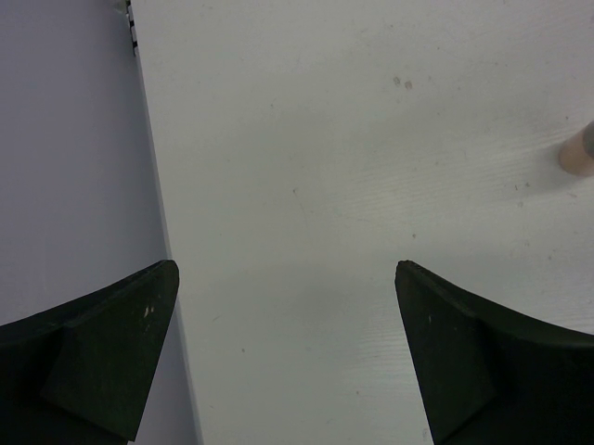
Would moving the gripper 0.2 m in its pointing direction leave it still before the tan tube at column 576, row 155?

no

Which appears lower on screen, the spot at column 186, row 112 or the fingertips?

The fingertips are lower in the picture.

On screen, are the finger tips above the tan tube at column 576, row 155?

No.

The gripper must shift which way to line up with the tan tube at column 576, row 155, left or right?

From what I can see, right.

